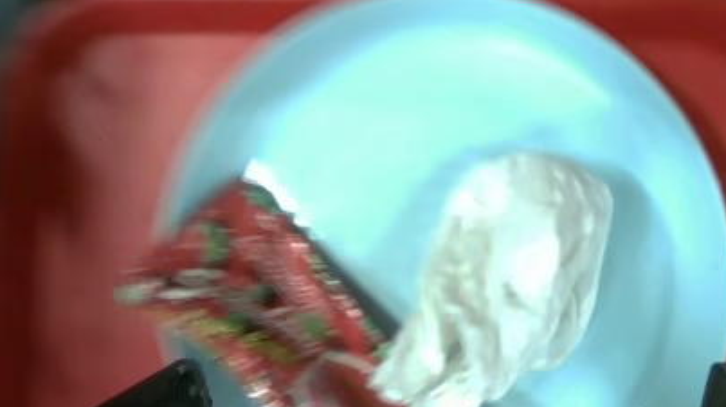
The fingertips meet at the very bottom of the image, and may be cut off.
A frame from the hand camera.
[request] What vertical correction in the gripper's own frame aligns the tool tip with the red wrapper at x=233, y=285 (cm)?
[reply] 4.6 cm down
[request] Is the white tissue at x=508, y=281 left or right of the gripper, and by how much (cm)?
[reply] 1.7 cm right
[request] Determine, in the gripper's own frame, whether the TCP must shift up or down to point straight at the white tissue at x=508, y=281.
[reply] down
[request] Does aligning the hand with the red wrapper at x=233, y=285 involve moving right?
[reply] no
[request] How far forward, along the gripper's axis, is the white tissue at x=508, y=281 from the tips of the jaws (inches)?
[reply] 3.1 in
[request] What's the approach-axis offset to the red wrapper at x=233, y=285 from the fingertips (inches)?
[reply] 3.7 in
